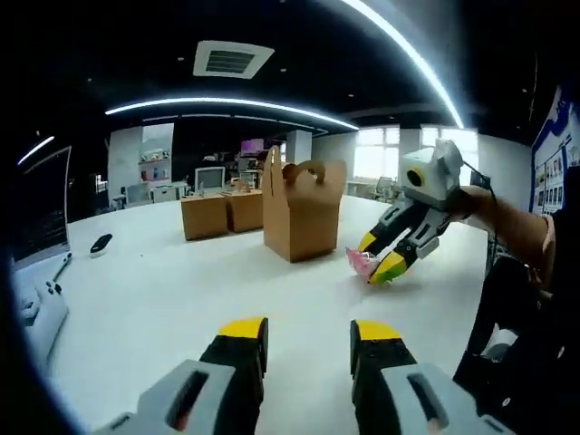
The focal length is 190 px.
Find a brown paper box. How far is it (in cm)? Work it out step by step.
Location: (301, 203)
Edge pixels: (292, 261), (306, 162)
Size in the image = √((306 - 292)² + (261 - 162)²) = 100 px
Real size ≈ 15.3 cm
Distance = focal length · real size / size in the image = 190 · 15.3 / 100 = 29.1 cm
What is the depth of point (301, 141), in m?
5.91
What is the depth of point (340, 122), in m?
4.58
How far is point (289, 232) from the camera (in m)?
0.27
